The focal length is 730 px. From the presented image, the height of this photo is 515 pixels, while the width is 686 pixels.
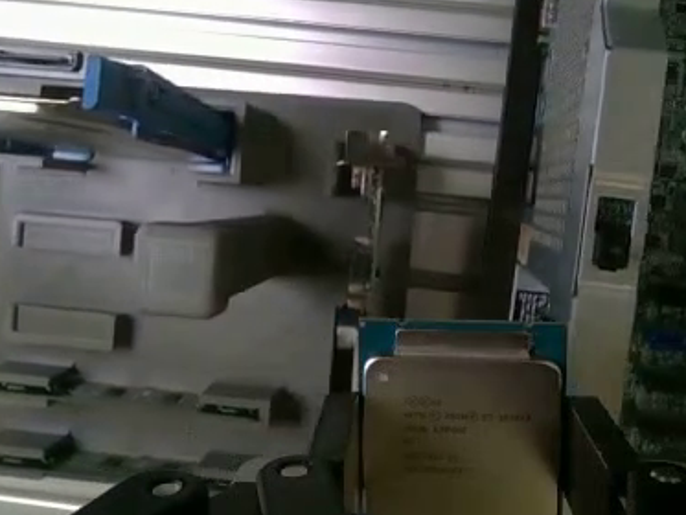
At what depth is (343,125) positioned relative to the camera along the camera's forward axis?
36.0 centimetres

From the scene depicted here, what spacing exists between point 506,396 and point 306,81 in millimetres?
258

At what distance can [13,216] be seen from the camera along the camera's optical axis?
0.386 meters

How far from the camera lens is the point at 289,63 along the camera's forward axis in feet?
1.213

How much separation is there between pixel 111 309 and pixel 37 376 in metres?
0.046

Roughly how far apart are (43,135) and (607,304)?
24.2 cm

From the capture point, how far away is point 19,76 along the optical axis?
225 millimetres

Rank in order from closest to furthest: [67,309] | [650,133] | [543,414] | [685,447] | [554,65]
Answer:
[543,414], [650,133], [554,65], [685,447], [67,309]

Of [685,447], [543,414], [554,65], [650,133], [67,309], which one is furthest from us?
[67,309]

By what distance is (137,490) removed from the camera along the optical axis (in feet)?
0.345

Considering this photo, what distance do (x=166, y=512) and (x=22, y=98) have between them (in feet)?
0.550

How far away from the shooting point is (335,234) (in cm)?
36.2

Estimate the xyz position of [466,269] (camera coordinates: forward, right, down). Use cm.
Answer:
(36.1, 6.2, 0.6)

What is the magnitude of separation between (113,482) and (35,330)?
86 millimetres

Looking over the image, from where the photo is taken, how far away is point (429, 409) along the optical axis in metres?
0.148

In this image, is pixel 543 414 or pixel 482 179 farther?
pixel 482 179

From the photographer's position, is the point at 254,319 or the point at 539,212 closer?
the point at 539,212

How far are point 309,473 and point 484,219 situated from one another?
263 millimetres

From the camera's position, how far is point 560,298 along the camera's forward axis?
213mm

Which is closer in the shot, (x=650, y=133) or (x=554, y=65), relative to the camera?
(x=650, y=133)

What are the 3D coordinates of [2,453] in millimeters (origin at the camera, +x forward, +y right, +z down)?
(375, -167, 96)

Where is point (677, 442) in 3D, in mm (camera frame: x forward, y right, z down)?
(339, 160, 89)

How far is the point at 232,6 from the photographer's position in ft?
1.219
